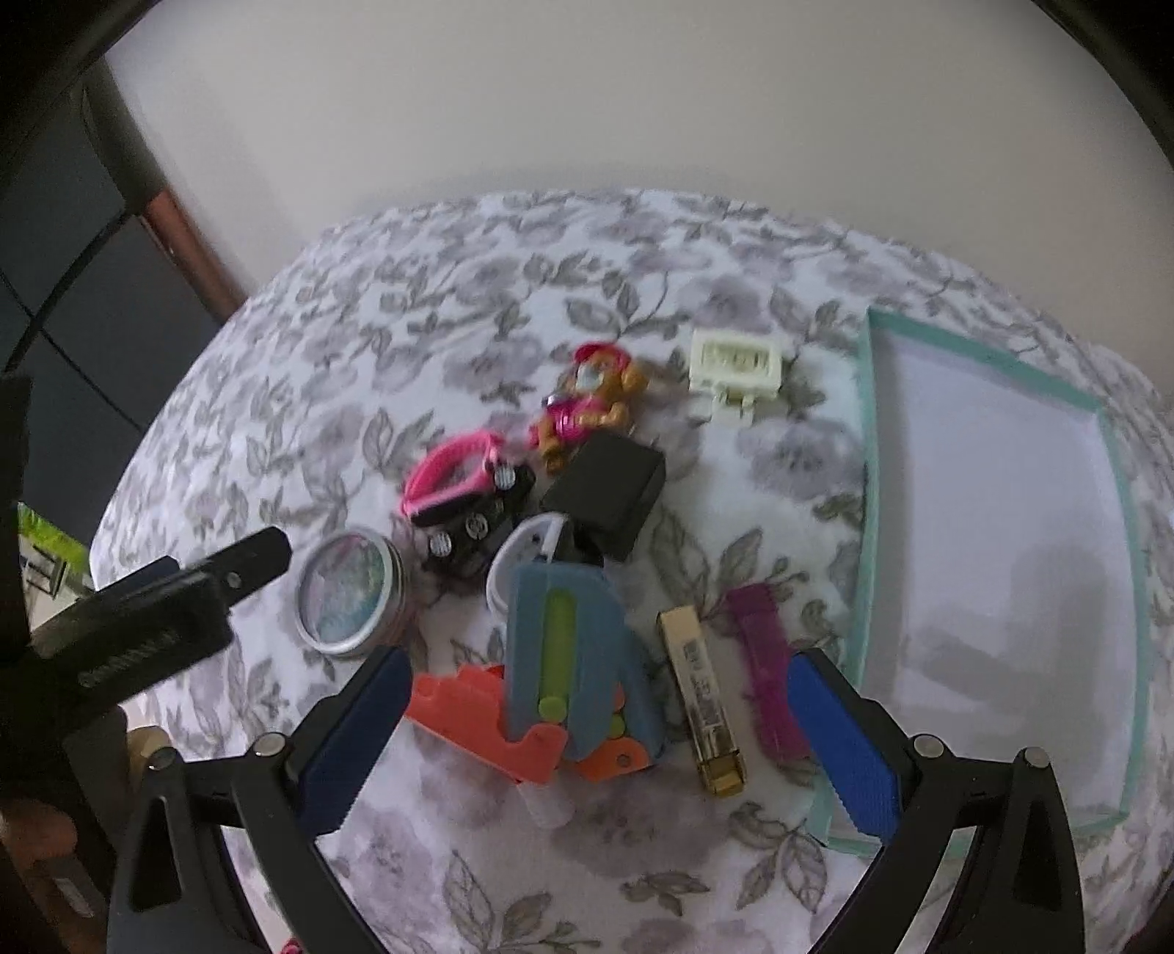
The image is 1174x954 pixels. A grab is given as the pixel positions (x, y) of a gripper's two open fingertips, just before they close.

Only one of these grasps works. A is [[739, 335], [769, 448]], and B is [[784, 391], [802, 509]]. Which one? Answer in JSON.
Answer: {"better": "A", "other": "finger_hits_object"}

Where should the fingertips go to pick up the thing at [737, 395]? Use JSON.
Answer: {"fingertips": [[671, 376], [795, 394]]}

